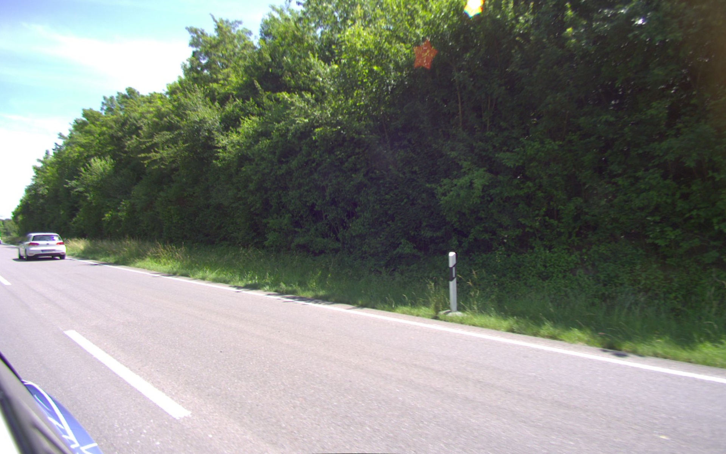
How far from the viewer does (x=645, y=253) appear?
8.46m

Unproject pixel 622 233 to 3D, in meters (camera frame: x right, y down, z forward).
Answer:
(6.00, 0.17, 8.52)

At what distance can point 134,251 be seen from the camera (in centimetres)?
2042

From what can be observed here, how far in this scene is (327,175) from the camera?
15.0 m

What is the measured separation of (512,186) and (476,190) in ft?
5.29

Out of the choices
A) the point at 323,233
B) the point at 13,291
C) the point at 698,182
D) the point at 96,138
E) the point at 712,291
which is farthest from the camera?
the point at 96,138

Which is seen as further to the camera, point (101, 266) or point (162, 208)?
point (162, 208)

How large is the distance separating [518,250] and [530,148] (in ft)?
9.24

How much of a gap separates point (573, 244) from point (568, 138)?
2.57 meters

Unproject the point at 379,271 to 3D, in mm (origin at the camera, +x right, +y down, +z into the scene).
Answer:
(716, 1417, 12180)

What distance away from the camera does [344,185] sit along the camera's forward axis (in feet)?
45.2

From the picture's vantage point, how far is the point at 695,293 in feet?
23.6

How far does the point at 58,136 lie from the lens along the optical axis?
57.2m

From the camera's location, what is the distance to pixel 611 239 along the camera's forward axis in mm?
8864

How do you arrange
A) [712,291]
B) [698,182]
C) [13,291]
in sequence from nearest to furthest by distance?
[712,291] → [698,182] → [13,291]

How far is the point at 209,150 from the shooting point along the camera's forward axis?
68.9 ft

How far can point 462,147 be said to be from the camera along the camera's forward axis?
10443 mm

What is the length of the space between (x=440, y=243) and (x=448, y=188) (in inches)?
99.1

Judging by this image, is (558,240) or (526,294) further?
(558,240)

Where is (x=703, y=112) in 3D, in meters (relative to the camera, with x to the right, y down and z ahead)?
(7.63, -2.43, 8.31)

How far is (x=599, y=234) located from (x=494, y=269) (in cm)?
251

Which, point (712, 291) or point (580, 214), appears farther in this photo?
point (580, 214)

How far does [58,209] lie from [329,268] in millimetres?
57535
